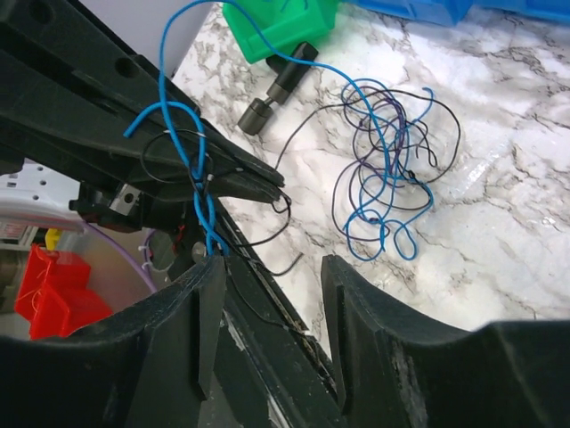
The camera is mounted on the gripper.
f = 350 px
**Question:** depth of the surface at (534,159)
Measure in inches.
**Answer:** 10.3 inches, roughly.

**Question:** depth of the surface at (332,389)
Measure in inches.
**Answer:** 13.0 inches, roughly.

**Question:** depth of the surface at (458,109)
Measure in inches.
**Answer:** 11.9 inches, roughly.

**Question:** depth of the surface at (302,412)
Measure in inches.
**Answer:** 13.6 inches, roughly.

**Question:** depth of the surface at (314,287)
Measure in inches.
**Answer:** 14.3 inches, roughly.

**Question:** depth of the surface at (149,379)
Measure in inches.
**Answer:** 2.6 inches, roughly.

